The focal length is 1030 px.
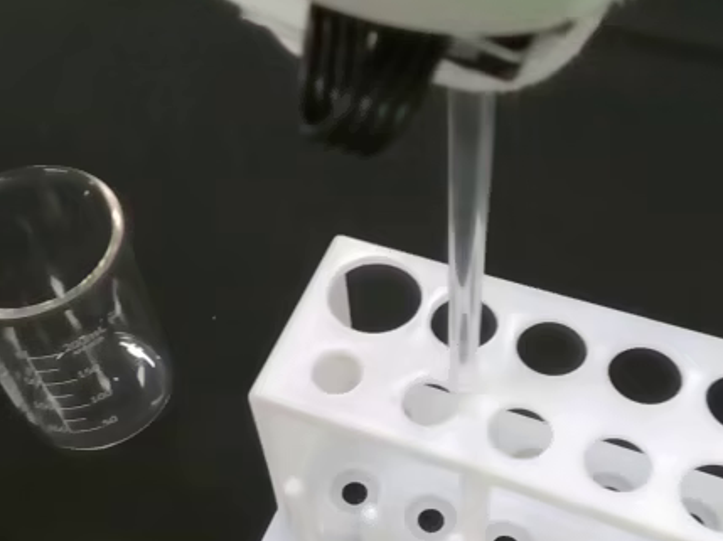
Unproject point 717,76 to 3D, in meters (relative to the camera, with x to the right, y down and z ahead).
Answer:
(0.178, -0.097, 0.531)

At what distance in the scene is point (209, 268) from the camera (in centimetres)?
47.2

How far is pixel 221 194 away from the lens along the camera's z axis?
19.70 inches

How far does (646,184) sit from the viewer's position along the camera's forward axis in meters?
0.488

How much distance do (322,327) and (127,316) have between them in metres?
0.082

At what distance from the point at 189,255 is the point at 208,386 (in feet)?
0.246

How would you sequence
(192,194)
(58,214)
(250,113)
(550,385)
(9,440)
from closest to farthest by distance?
(550,385), (58,214), (9,440), (192,194), (250,113)

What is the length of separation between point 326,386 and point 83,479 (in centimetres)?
13.4

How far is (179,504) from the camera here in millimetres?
397

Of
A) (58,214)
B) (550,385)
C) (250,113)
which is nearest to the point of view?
(550,385)

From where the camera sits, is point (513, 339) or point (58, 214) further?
point (58, 214)

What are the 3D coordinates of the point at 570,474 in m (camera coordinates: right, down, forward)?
(0.060, 0.059, 0.298)

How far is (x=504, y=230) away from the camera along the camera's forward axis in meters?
0.476

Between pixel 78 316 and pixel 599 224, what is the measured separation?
243 mm

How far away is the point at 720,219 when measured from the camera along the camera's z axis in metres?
0.472

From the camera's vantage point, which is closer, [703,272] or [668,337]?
[668,337]

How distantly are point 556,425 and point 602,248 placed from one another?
0.174 m

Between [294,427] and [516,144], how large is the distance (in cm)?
23.2

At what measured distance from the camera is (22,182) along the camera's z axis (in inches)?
14.94

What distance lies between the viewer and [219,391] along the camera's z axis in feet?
1.406

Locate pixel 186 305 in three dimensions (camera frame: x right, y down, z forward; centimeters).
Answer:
(-7.9, 1.6, 45.9)

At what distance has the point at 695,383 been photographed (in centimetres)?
31.5

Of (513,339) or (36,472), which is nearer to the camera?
(513,339)
